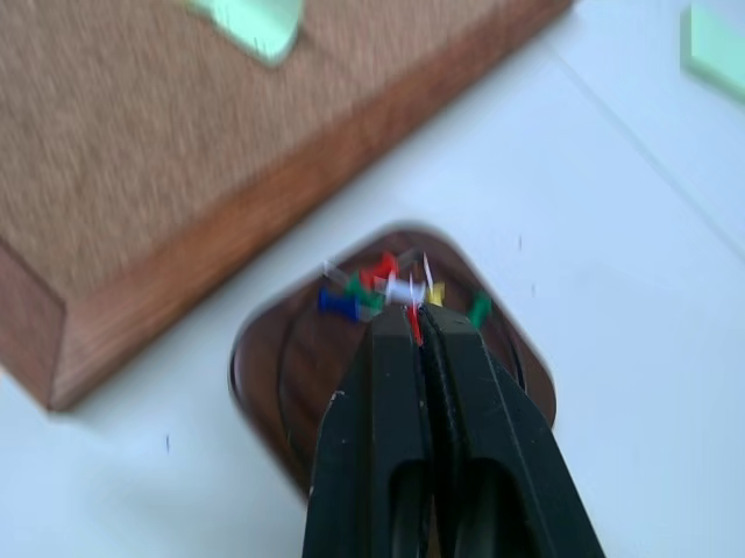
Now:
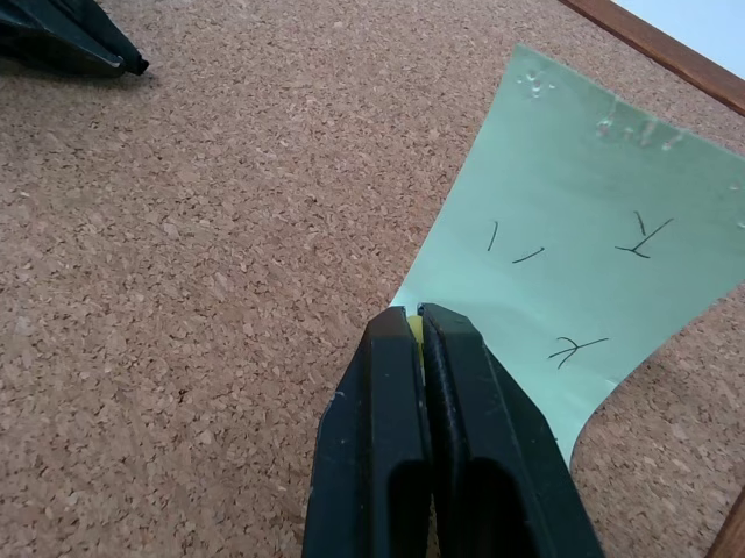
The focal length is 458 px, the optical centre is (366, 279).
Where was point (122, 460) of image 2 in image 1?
out of view
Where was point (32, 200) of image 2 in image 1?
out of view
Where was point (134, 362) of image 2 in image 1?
out of view
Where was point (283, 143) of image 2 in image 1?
out of view
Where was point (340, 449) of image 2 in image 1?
on the gripper
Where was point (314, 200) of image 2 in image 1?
out of view
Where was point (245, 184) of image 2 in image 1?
out of view
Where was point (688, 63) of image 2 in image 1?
out of view
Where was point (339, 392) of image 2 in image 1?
on the gripper
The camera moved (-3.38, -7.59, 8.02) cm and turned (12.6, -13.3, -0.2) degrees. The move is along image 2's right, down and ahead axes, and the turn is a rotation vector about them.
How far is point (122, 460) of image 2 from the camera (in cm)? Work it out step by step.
Same point in image 1: out of view, so can't triangulate
Estimated depth ≈ 8.7 cm
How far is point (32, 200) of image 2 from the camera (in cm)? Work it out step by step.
Same point in image 1: out of view, so can't triangulate
Estimated depth ≈ 11.3 cm
